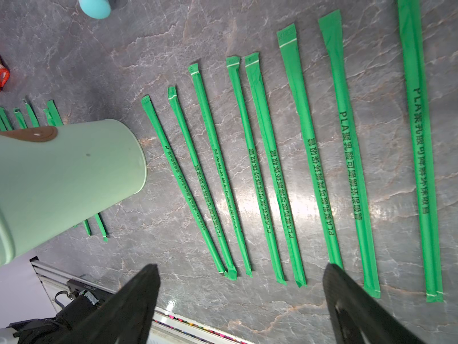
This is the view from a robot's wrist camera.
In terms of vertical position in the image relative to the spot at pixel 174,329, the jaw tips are further up.
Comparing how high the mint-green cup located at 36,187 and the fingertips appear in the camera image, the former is higher.
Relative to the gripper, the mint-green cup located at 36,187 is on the left.
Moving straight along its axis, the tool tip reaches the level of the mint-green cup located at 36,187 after 7.6 cm.
